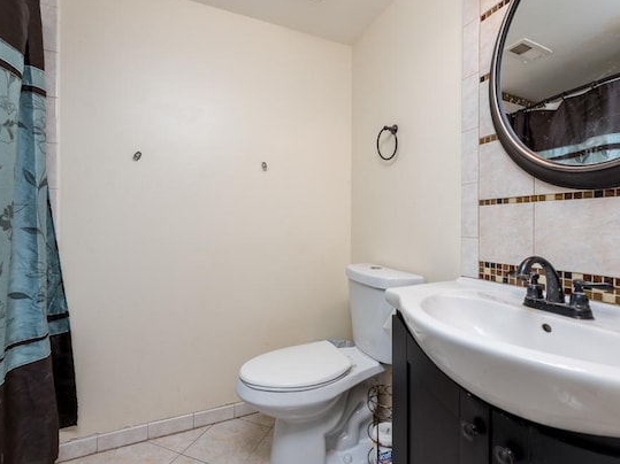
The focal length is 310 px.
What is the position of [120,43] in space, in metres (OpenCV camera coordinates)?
(-0.84, -0.85, 1.45)

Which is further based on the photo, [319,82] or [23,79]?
[319,82]

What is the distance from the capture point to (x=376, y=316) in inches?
51.0

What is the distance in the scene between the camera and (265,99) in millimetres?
1687

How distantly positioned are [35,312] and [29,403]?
1.07 feet

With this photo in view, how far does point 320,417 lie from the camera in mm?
1262

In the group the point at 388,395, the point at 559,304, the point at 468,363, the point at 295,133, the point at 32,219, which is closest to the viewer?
the point at 468,363

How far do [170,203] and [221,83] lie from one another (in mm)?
656

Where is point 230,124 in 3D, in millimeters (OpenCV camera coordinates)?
(-398, -548, 1626)

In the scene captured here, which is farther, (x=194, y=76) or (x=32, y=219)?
(x=194, y=76)

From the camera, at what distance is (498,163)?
96 centimetres

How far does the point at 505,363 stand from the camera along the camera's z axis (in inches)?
16.9

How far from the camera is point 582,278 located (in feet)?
2.43

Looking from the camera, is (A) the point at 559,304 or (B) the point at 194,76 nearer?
(A) the point at 559,304

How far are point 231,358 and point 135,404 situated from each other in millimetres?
456

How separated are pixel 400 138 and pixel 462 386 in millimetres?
1126

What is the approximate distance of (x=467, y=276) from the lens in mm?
1062

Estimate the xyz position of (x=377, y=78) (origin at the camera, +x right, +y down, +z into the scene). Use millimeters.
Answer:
(355, -794, 1612)

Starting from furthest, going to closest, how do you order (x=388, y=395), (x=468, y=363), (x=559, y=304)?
1. (x=388, y=395)
2. (x=559, y=304)
3. (x=468, y=363)

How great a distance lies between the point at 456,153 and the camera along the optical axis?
3.69 feet

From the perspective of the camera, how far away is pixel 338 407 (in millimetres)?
1327

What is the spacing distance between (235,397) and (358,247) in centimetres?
103

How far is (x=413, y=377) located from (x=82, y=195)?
1491mm
